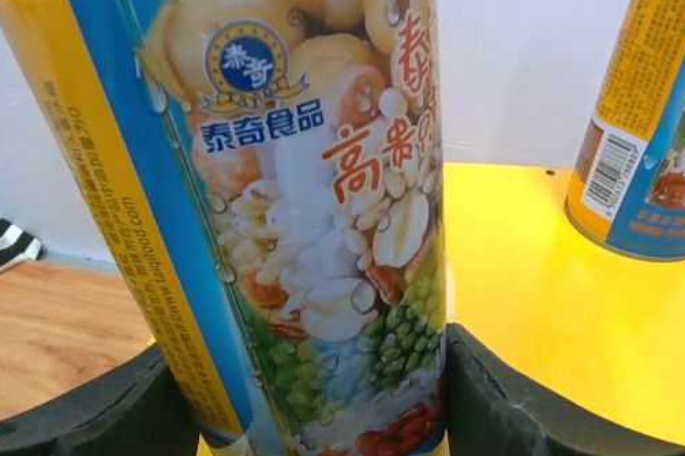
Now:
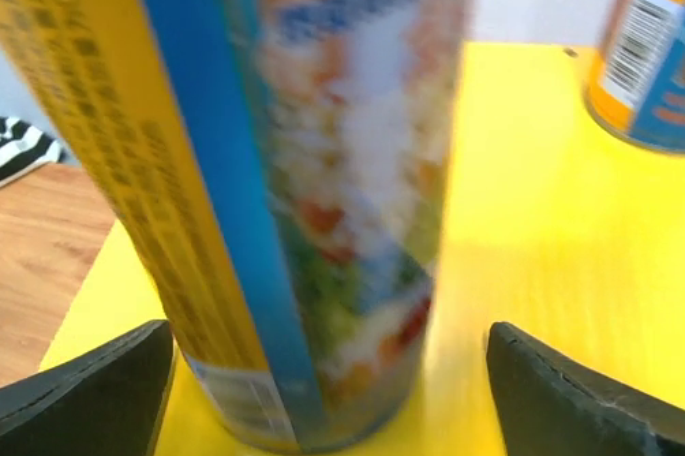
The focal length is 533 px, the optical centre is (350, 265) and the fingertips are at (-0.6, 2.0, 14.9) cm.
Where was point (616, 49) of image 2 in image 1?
[592, 172]
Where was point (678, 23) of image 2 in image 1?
[642, 154]
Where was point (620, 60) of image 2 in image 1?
[596, 181]
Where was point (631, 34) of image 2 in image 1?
[603, 160]
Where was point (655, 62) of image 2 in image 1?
[626, 183]
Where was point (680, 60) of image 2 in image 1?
[646, 183]
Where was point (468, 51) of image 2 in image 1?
[445, 169]
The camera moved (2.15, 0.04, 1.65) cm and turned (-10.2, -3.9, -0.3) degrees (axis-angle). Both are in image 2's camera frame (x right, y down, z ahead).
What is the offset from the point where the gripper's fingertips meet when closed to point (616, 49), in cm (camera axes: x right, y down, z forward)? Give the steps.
Same point in image 1: (592, 172)
Lens distortion: small
With the camera's turn undone = (592, 172) rotated by (10.2, 3.9, 0.3) degrees = (652, 66)
Parallax in x = 652 - 616 = 36 px
Pixels from centre = 652 - 350 = 302 px
Depth = (focal length * move right - pixels from centre * move ahead) / parallax = (533 * 2.15 - 302 * 1.65) / 36 = (1145.95 - 498.3) / 36 = 647.65 / 36 = 18.0 cm
Right of the camera = (x - centre x) * depth / focal length = (616 - 350) * 18.0 / 533 = 9.0 cm
Down from the camera = (y - centre y) * depth / focal length = (49 - 265) * 18.0 / 533 = -7.3 cm
From the fingertips = (right, down, depth) - fingertips = (9.0, -7.3, 18.0) - (-0.6, 2.0, 14.9) = (9.6, -9.3, 3.1) cm
If I closed now, would that point be between the fingertips? no
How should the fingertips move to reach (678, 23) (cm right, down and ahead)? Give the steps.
Same point in image 1: (642, 154)
Lens distortion: small
With the camera's turn undone = (642, 154) rotated by (10.2, 3.9, 0.3) degrees = (711, 45)
Parallax in x = 711 - 678 = 33 px
Pixels from centre = 711 - 350 = 361 px
Depth = (focal length * move right - pixels from centre * move ahead) / parallax = (533 * 2.15 - 361 * 1.65) / 33 = (1145.95 - 595.65) / 33 = 550.3 / 33 = 16.7 cm
Right of the camera ≈ 10.4 cm
Down from the camera ≈ -7.7 cm
From the fingertips = (right, down, depth) - fingertips = (10.4, -7.7, 16.7) - (-0.6, 2.0, 14.9) = (11.0, -9.7, 1.8) cm
If I closed now, would that point be between the fingertips? no
